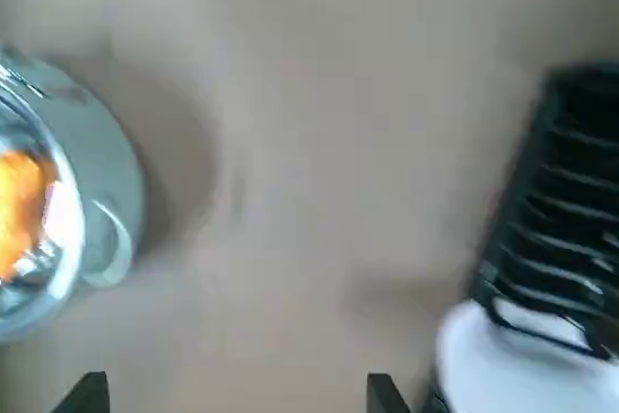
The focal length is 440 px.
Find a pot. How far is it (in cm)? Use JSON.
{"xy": [103, 160], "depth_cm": 40.3}
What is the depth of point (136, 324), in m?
0.504
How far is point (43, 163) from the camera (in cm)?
42.7
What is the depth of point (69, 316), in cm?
51.5
